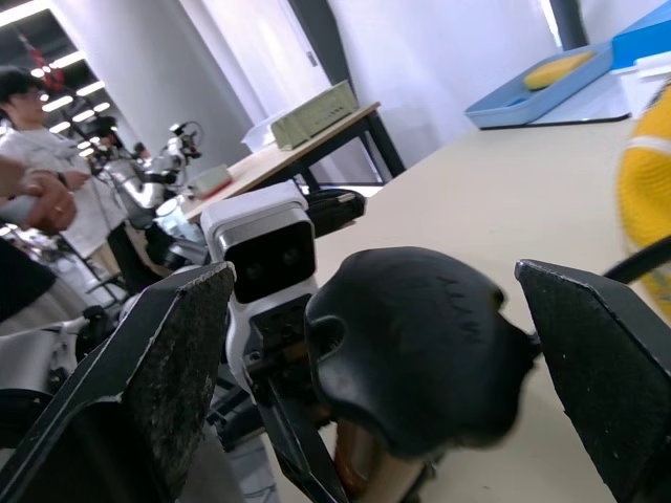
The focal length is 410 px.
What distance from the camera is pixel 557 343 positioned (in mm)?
85

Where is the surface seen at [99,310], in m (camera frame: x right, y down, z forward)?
(-0.199, 0.052, 0.349)

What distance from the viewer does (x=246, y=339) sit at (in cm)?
22.0

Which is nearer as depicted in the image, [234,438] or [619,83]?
[234,438]

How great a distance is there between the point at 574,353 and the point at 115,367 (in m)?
0.080

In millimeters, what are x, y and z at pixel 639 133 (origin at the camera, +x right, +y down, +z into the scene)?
(128, -48, 172)

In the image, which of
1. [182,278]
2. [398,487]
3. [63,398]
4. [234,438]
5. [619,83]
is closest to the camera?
[63,398]

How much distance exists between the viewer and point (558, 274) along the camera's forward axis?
0.084 meters

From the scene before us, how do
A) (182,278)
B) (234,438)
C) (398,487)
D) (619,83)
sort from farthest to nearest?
(619,83) > (234,438) > (398,487) > (182,278)

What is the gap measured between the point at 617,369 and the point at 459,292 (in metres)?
0.030

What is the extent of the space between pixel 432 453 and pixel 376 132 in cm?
144.6

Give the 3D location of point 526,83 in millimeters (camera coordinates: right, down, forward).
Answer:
(350, -301, 746)

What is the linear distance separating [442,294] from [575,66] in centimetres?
74.6

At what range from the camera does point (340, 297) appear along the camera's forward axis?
0.087 m

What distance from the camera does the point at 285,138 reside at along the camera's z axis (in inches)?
58.60

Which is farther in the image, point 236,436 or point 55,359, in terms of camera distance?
point 55,359

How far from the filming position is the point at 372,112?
1414 millimetres

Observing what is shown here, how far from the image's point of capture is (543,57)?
3.061 feet

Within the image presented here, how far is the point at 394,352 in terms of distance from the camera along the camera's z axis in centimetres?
7.5

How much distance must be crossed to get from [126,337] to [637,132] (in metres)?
0.204

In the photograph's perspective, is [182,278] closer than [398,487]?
Yes

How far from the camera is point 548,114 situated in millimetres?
629

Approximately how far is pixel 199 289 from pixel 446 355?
0.048 metres
